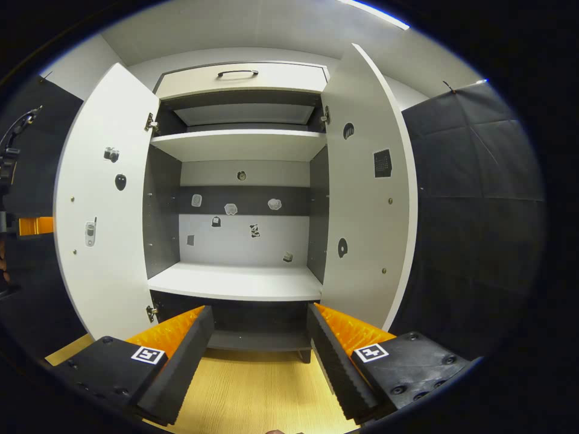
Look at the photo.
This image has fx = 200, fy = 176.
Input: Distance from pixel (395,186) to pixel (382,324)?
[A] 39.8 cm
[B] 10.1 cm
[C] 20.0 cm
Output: C
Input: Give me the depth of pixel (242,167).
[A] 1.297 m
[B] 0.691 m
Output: B
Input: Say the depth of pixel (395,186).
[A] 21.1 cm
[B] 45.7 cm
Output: A
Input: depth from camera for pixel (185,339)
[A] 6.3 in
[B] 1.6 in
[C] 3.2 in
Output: C
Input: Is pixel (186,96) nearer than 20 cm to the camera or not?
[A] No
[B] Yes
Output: A
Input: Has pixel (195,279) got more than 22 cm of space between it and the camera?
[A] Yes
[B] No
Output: A
